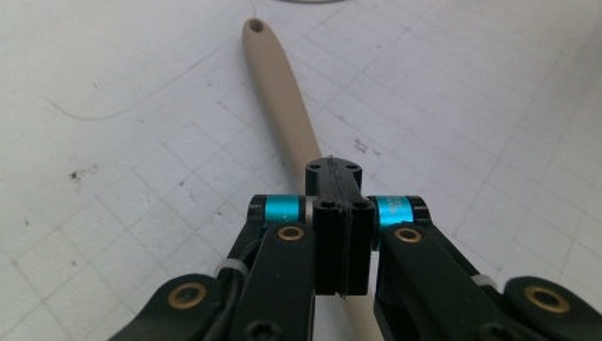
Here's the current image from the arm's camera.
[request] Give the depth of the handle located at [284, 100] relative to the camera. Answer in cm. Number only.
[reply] 17.1
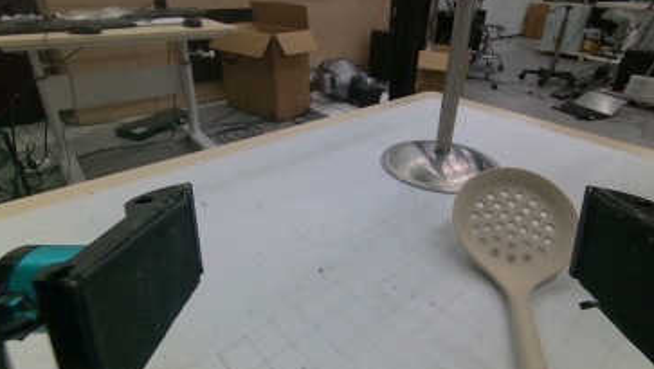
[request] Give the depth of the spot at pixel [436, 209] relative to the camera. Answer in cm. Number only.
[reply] 39.8
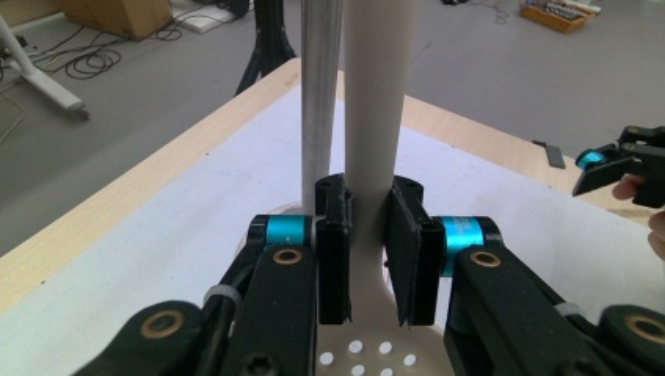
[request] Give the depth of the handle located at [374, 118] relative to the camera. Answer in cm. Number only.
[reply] 8.5
